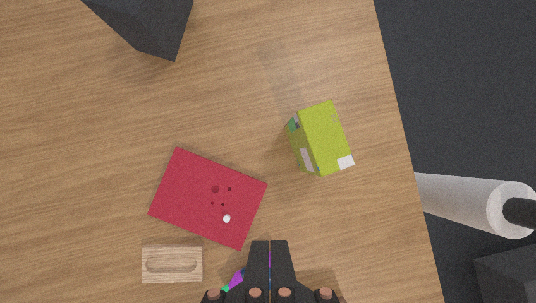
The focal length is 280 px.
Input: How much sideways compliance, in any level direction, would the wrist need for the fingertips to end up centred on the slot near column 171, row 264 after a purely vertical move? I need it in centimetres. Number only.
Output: 17.0
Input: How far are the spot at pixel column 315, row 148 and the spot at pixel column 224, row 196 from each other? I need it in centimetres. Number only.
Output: 18.3
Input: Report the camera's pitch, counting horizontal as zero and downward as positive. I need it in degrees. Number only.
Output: 87
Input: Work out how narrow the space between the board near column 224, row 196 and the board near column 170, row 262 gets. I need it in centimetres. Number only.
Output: 1.3
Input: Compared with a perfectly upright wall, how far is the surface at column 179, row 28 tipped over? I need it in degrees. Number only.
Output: 0
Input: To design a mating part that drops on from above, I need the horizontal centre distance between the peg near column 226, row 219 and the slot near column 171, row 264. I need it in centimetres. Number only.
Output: 10.7
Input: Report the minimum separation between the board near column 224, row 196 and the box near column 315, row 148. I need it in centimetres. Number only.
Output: 5.5
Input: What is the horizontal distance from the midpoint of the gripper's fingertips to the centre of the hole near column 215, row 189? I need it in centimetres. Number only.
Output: 6.9
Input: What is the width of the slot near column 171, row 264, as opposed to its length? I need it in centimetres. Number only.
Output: 2.6
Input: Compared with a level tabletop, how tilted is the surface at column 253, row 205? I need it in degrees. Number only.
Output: 0
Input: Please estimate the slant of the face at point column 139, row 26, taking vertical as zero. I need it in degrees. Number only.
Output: 0
